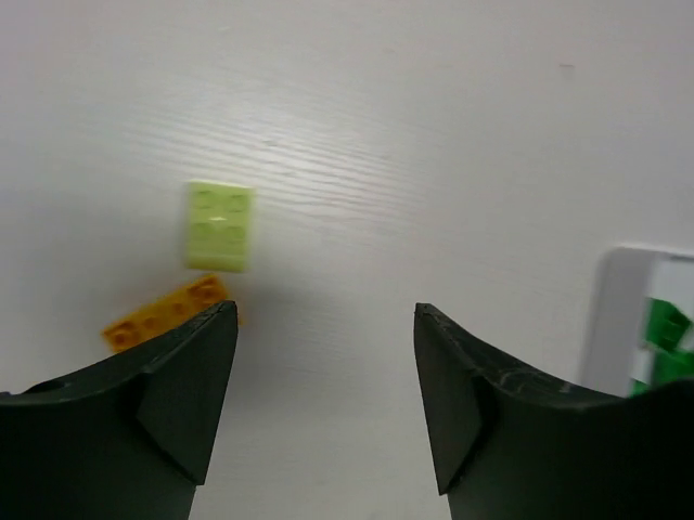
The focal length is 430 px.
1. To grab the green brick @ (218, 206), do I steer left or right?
left
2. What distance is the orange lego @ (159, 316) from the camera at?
21.5 cm, roughly.
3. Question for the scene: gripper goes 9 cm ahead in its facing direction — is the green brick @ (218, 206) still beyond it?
no
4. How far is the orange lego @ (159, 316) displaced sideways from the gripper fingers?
Probably 8.5 cm to the left.
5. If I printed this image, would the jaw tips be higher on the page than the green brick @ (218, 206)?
No.
